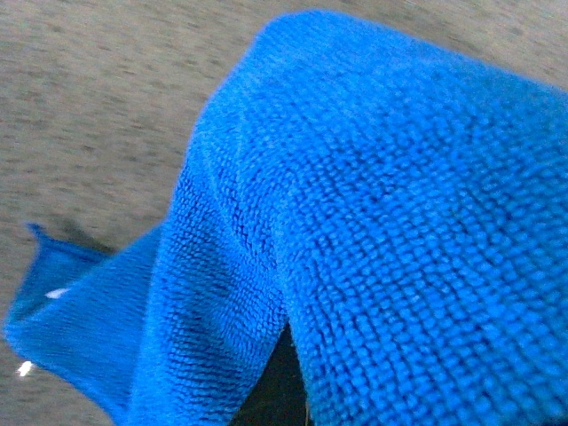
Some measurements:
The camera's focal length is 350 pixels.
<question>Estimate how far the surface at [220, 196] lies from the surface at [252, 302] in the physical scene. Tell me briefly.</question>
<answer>The surface at [220, 196] lies at a distance from the surface at [252, 302] of about 2.8 centimeters.</answer>
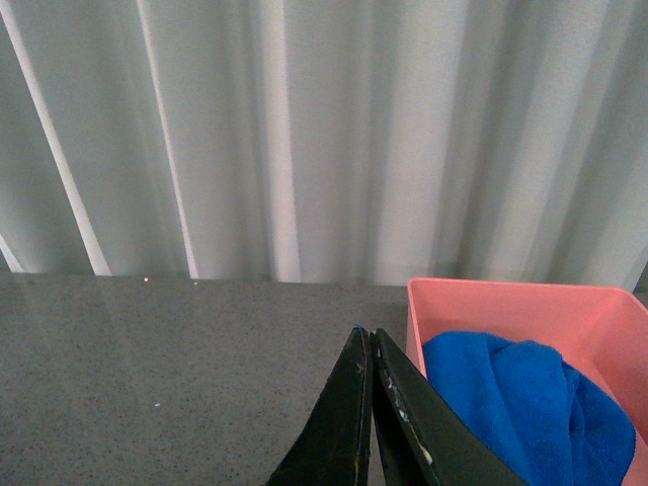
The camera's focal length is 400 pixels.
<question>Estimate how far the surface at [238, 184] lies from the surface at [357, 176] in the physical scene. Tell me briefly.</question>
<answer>The surface at [238, 184] lies at a distance from the surface at [357, 176] of about 18.0 centimeters.</answer>
